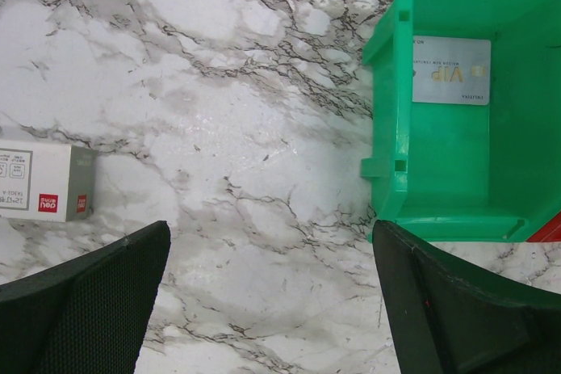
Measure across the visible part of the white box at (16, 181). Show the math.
Real size ~ 5.2 cm
Edges: (14, 217), (20, 142)
Size in pixels = sqrt((20 - 14)**2 + (217 - 142)**2) = 75 px
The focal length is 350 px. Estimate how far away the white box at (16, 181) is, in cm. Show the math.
Distance = focal length * real size / size in pixels = 350 * 5.2 / 75 = 24.3 cm
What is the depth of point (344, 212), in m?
0.286
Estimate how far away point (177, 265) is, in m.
0.280
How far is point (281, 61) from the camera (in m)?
0.281
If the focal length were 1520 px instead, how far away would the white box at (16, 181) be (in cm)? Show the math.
Distance = focal length * real size / size in pixels = 1520 * 5.2 / 75 = 105.4 cm
